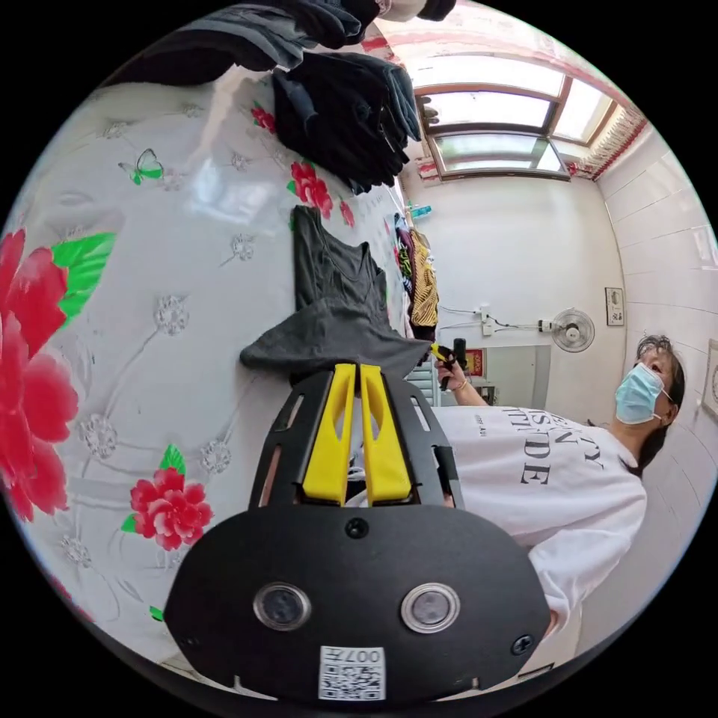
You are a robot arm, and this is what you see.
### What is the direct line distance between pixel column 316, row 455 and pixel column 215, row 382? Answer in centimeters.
17.9 cm.

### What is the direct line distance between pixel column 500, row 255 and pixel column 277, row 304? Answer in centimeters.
253.7 cm.

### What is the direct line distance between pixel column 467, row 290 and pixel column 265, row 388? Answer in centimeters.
246.8 cm.

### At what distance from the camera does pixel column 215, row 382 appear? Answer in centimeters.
18.7 cm.

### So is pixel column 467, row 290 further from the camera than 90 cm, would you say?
Yes.

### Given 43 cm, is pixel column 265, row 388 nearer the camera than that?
Yes.

